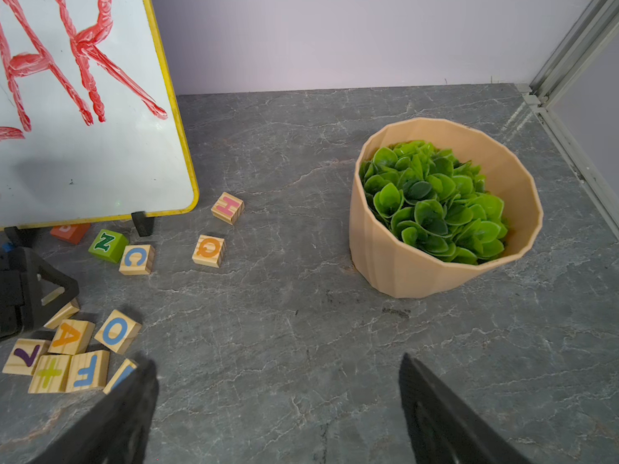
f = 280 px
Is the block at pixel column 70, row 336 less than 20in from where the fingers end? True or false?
True

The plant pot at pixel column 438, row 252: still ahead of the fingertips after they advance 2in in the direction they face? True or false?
True

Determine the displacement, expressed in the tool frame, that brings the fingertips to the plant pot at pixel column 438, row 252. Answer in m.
0.113m to the right, 0.021m down, 0.107m forward

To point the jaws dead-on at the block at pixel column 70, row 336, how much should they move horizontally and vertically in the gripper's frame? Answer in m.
0.208m to the left, 0.135m down

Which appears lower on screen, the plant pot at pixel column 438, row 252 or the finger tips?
The finger tips

